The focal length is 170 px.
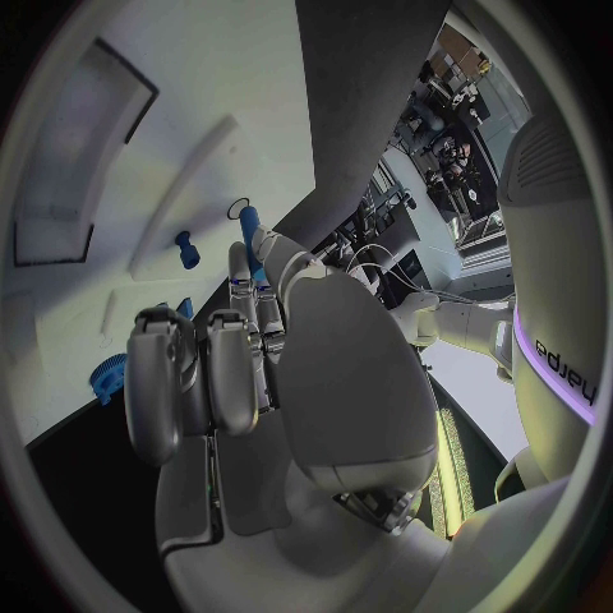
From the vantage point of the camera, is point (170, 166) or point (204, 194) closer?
point (170, 166)

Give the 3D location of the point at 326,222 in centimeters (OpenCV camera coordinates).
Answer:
(6.7, -17.9, 44.1)

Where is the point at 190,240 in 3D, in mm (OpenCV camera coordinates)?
(-87, -41, 116)

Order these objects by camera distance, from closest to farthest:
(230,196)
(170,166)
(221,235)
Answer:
(170,166) < (230,196) < (221,235)

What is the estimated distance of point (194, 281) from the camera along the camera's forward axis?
0.171 m

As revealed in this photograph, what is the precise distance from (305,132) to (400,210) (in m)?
1.512

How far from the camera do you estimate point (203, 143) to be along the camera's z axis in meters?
0.068

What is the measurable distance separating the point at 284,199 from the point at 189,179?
12.6cm

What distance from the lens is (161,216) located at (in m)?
0.078

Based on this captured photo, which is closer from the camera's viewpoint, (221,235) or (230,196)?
(230,196)

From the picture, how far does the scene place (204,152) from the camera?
0.234ft

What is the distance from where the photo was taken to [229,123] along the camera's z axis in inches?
2.69

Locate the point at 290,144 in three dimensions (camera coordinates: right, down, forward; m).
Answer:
(-0.009, -0.106, 0.118)

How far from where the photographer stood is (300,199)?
0.720 feet

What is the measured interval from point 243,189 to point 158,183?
0.066m

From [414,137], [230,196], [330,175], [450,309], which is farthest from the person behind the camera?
[414,137]

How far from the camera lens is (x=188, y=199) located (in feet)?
0.279

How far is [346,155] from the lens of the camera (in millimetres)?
198

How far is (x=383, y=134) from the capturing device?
201 mm

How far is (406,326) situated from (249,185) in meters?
0.426

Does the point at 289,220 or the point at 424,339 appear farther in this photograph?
the point at 424,339

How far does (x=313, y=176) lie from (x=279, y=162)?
0.260ft

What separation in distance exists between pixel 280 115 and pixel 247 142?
27 millimetres
